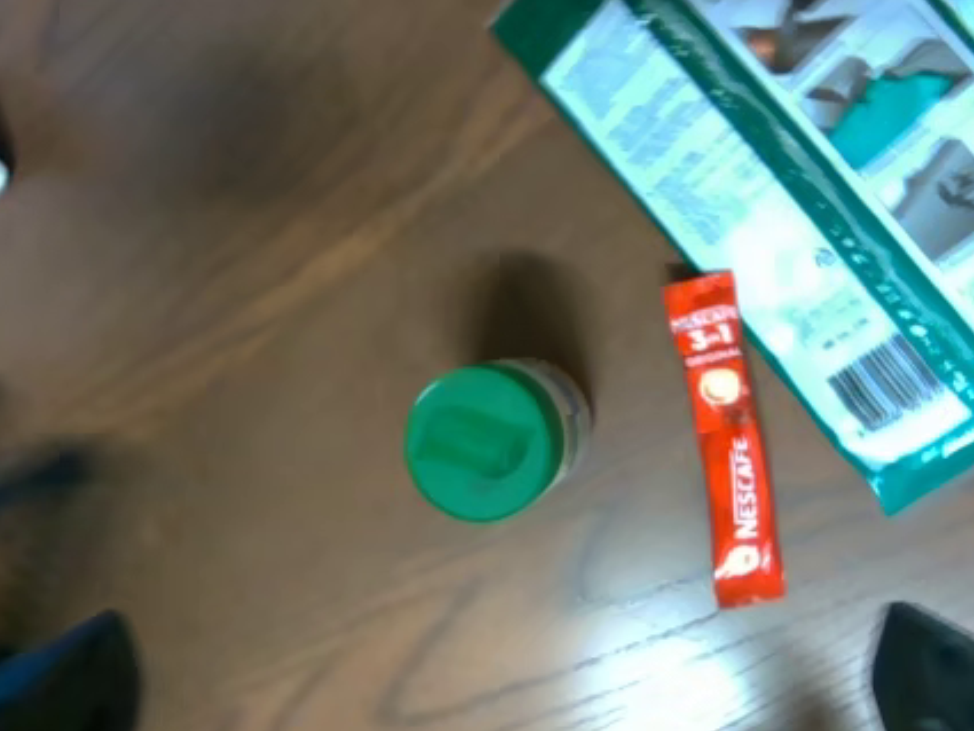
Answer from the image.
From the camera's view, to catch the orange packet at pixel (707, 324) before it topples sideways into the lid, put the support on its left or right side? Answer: left
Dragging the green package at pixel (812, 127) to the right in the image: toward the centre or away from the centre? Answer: away from the centre
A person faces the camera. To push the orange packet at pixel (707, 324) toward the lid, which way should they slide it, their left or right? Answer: right
